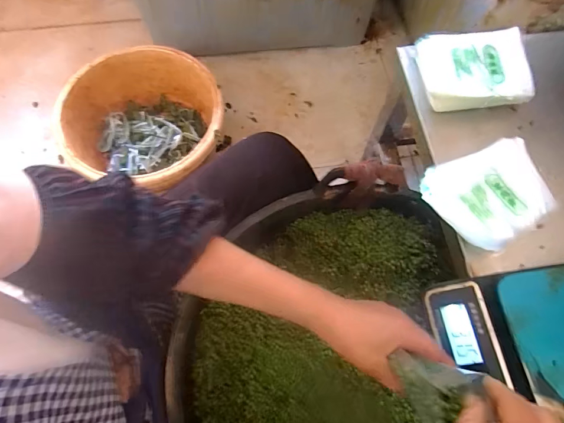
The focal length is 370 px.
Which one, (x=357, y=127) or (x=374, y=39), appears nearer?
(x=357, y=127)

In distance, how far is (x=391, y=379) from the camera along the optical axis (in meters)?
0.355

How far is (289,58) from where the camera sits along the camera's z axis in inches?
47.15

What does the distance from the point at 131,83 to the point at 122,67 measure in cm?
5.4

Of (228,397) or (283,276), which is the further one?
(228,397)

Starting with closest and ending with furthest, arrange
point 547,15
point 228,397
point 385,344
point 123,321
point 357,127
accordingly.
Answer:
point 385,344, point 123,321, point 228,397, point 547,15, point 357,127

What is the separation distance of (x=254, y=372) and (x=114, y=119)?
0.851 metres

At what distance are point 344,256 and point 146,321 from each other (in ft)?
0.905

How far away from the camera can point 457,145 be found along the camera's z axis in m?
0.596

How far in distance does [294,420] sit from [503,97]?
515 mm

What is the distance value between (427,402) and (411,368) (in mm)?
30

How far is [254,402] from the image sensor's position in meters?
0.464

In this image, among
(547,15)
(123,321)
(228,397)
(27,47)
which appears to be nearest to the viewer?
(123,321)

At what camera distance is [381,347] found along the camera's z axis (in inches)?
13.59

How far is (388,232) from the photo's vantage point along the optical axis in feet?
1.822

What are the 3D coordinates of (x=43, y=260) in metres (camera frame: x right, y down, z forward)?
(-0.178, 0.037, 0.278)

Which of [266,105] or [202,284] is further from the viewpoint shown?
[266,105]

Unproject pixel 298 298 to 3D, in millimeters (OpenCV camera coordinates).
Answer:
(16, 83, 355)

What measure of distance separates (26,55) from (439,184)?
4.434 ft

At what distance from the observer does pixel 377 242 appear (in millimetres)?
547

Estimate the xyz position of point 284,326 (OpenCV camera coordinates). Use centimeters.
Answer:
(0.4, 16.0, 51.8)

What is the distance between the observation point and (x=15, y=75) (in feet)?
3.894

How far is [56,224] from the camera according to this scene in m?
0.269
